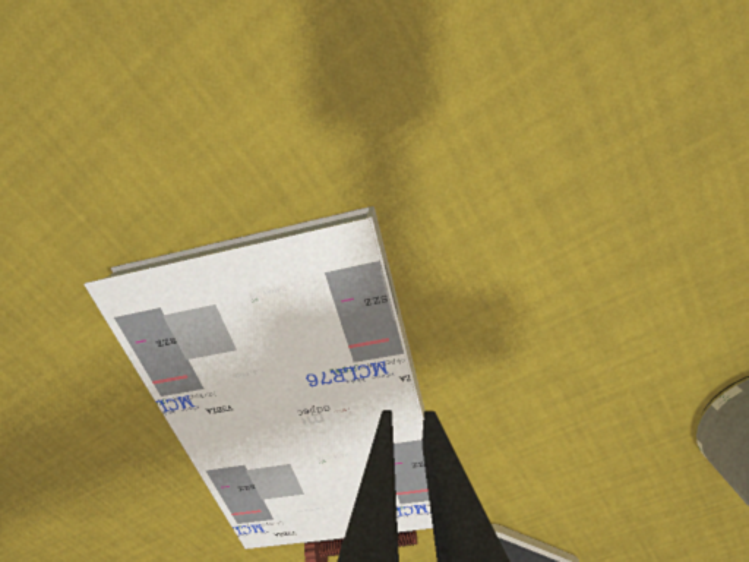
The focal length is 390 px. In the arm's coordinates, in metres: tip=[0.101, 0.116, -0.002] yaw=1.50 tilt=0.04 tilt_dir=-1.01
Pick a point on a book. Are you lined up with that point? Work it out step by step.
Book: pixel (278, 371)
Going straight down, the gripper lands at: (402, 312)
Error right in the picture ≈ -0.055 m
Error up in the picture ≈ -0.022 m
Picture right, in the arm's axes = (cos(yaw), sin(yaw)) = (cos(1.50), sin(1.50)) = (0.071, 0.997)
Picture up, in the arm's axes = (-sin(yaw), cos(yaw)) = (-0.997, 0.071)
Move = error right · picture right + error up · picture up = -0.055 · (0.071, 0.997) + (-0.022) · (-0.997, 0.071) = (0.018, -0.056) m
New position = tip + move = (0.101, 0.116) + (0.018, -0.056) = (0.119, 0.060) m
Distance to move = √(0.018² + (-0.056)²) = 0.059 m
Lined up (within 0.02 m)? 0.059 ≥ 0.02, so no
